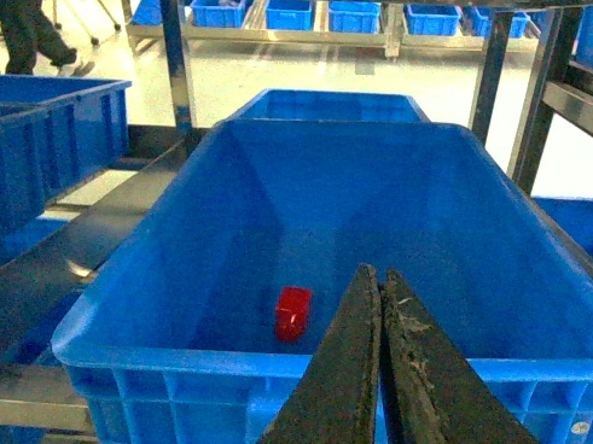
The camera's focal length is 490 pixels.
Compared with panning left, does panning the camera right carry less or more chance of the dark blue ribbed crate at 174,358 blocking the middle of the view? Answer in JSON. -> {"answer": "less"}
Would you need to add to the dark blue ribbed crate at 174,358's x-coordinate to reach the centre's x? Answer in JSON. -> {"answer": "yes"}
